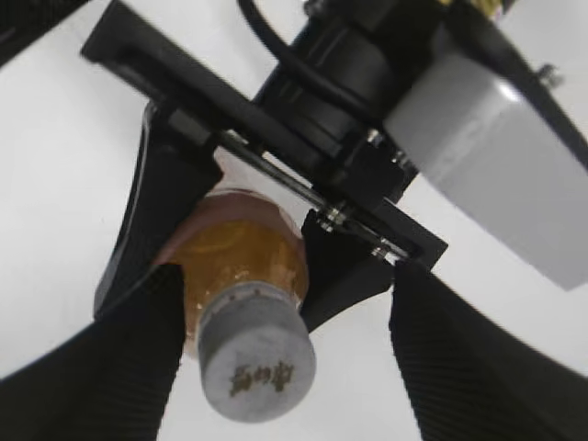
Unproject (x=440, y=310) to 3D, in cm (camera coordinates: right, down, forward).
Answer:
(2.9, 2.2, 9.1)

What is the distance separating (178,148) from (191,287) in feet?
0.130

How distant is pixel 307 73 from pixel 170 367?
8.2 centimetres

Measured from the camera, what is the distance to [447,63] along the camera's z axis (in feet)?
0.263

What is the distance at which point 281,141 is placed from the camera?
0.127 meters

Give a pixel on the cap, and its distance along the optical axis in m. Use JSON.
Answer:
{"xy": [257, 355], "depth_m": 0.102}

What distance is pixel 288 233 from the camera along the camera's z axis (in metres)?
0.153

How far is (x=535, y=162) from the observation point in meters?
0.082

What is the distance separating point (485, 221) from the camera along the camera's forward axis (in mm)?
89

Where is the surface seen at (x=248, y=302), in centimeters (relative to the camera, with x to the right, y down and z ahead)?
(-1.2, 2.5, 11.2)

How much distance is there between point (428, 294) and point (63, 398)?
71 millimetres

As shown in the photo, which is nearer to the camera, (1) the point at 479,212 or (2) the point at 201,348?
(1) the point at 479,212

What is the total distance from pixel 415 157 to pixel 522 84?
0.021 metres

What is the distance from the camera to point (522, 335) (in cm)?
41.8

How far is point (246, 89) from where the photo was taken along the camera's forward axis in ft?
0.996

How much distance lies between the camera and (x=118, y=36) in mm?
115

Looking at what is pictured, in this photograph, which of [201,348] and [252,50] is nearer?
[201,348]

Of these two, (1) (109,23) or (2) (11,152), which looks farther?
(2) (11,152)
